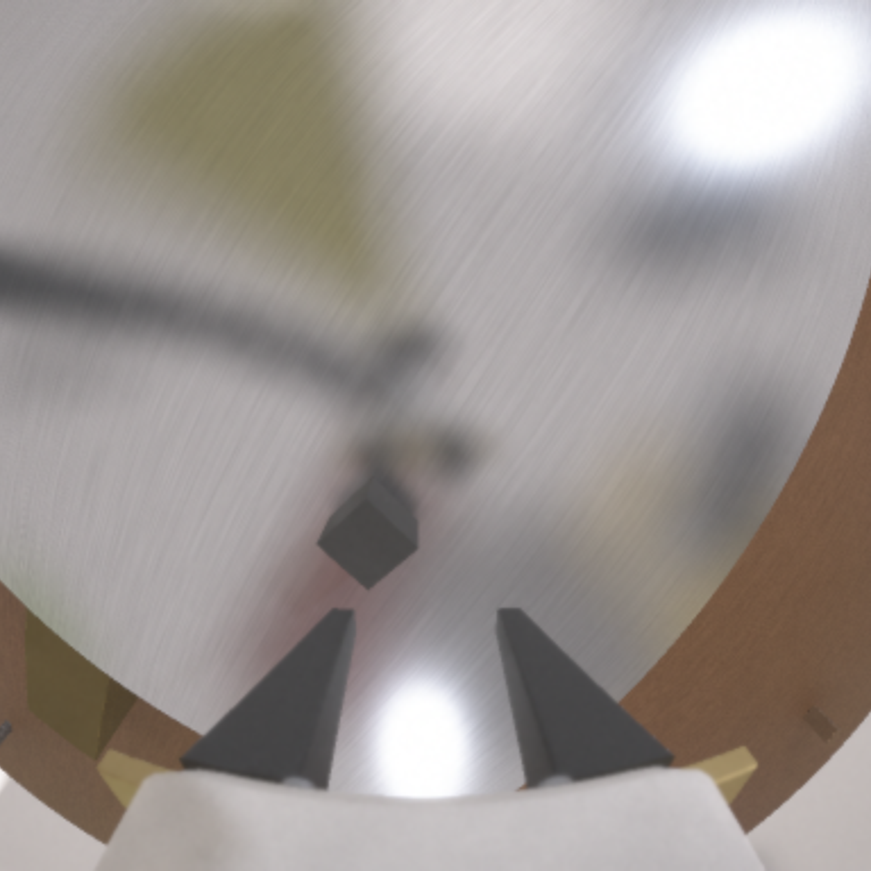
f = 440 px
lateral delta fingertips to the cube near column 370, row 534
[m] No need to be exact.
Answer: Left: 0.02 m
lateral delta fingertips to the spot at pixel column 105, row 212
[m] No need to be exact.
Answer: Left: 0.15 m
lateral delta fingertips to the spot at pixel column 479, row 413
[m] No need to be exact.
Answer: Right: 0.02 m
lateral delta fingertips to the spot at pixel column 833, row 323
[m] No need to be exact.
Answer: Right: 0.24 m
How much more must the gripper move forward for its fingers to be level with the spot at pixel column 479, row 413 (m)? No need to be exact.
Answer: 0.07 m
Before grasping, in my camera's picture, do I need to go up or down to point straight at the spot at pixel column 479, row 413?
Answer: Up
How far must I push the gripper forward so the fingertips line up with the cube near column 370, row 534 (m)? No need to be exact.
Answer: 0.04 m
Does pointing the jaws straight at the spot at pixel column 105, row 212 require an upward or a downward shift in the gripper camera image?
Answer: Up
